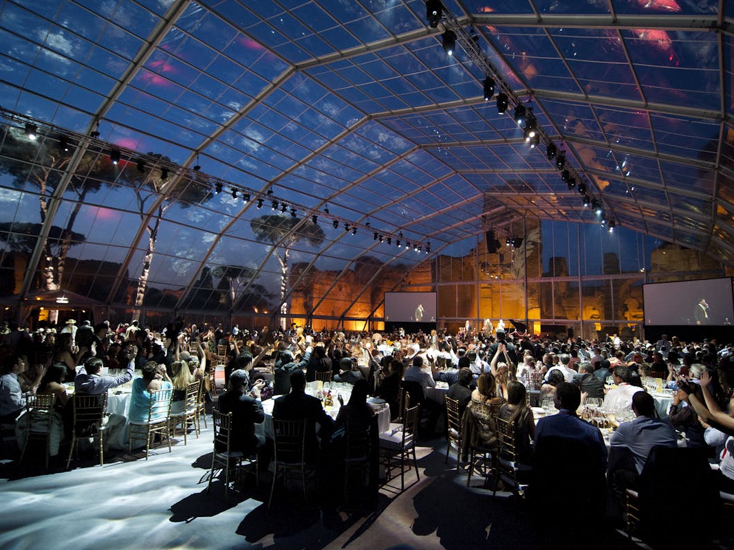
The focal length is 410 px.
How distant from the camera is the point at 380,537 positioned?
12.4 ft

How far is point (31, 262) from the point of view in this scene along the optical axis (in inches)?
554

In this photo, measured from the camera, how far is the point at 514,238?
2236 cm

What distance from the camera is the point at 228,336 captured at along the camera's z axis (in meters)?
19.0

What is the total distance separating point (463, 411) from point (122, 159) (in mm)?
12964

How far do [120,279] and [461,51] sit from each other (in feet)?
50.3

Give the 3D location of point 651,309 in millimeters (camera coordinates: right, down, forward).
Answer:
(12594, 1537, 18156)

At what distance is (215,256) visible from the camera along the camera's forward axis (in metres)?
19.0

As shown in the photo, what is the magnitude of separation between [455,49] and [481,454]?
27.4 feet

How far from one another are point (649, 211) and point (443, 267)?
41.7 ft

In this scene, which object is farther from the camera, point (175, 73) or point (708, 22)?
point (175, 73)

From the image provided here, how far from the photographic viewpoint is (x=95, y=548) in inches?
136

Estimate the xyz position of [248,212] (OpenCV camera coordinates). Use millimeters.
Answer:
(-5208, -2770, 18034)

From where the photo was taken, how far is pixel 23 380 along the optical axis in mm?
5968

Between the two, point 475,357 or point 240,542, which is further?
point 475,357

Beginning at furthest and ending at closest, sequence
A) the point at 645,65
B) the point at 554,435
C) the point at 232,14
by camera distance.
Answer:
the point at 232,14
the point at 645,65
the point at 554,435

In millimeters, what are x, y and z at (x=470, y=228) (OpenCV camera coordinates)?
(6307, -2836, 25063)

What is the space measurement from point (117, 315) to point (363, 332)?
43.1 ft

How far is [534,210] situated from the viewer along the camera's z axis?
22069mm

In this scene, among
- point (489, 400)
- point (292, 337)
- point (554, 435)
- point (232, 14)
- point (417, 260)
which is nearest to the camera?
point (554, 435)

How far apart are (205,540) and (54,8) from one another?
10.6 m

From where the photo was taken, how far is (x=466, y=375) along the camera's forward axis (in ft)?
19.7

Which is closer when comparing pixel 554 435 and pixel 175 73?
pixel 554 435
